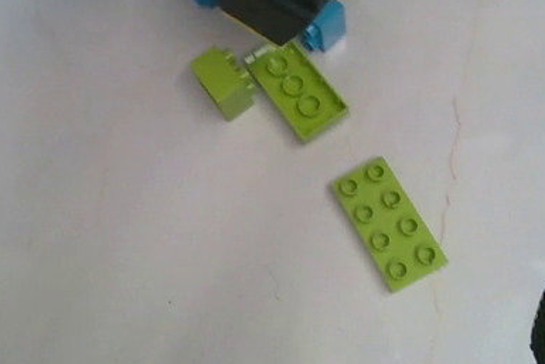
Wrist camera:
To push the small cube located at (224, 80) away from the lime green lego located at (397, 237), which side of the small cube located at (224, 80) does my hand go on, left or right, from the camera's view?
right
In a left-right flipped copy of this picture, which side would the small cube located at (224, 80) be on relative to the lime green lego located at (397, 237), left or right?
right
